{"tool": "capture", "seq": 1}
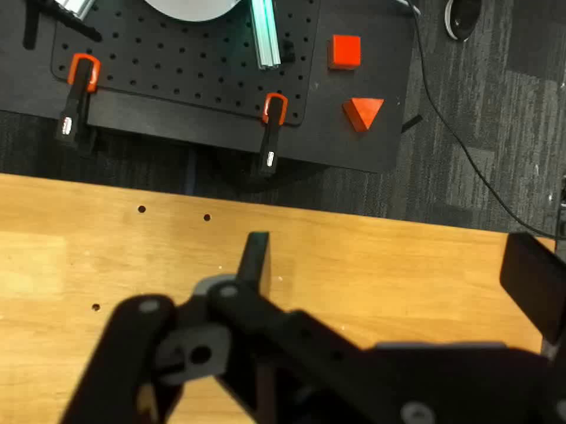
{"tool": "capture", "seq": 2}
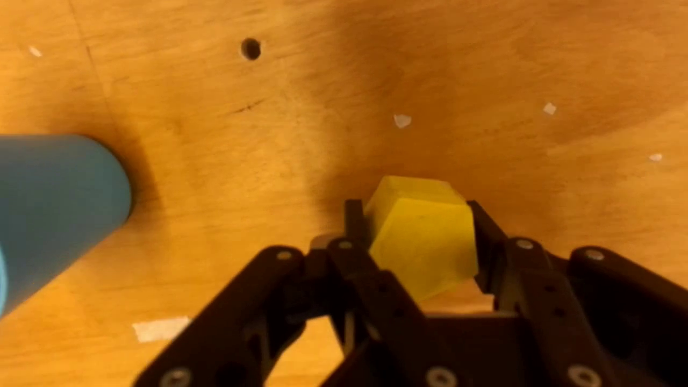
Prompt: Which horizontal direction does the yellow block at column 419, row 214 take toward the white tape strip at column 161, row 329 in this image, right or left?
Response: left

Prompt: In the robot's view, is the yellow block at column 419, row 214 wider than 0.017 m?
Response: yes

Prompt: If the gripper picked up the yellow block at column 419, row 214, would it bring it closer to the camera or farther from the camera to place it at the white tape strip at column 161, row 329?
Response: farther

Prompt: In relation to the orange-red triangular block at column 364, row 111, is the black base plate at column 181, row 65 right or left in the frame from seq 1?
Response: left

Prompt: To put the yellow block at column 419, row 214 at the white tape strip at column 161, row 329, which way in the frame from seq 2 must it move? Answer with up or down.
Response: down

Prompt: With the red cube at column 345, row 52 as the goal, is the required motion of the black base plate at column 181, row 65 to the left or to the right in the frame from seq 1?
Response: right

